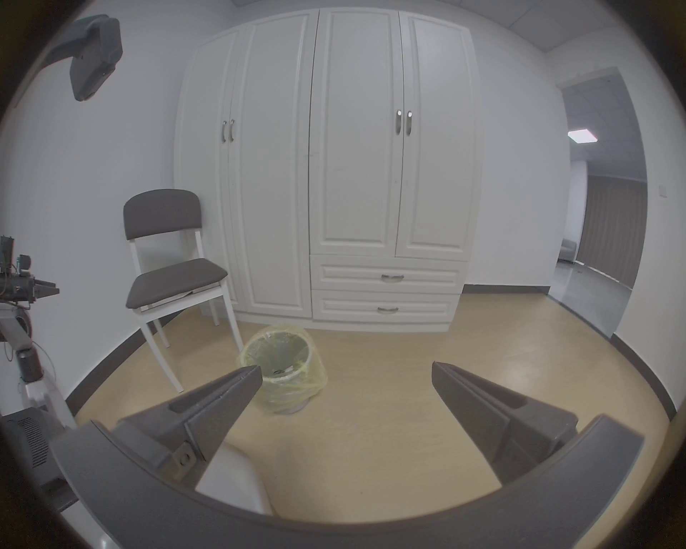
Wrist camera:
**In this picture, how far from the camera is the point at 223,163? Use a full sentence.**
The camera is separated from the point at 223,163 by 71.0 centimeters.

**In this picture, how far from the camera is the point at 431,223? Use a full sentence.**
The camera is separated from the point at 431,223 by 78.1 centimeters.

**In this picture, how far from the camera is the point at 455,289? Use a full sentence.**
The camera is separated from the point at 455,289 by 89.0 centimeters.

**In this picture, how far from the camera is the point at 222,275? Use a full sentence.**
The camera is separated from the point at 222,275 by 62.3 centimeters.

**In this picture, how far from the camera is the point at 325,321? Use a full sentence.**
The camera is separated from the point at 325,321 by 100.3 centimeters.

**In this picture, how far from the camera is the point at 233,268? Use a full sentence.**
The camera is separated from the point at 233,268 by 91.2 centimeters.

